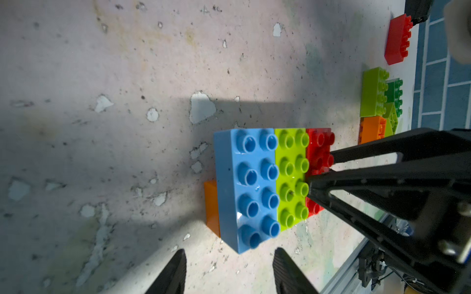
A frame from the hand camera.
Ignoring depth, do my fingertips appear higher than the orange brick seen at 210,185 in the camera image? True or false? false
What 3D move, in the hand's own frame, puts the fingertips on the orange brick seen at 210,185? 0.014 m left, 0.022 m up, 0.028 m forward
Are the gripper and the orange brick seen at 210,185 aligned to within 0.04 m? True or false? true
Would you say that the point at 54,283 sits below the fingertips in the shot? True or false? true
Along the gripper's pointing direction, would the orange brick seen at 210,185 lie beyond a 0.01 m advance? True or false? true
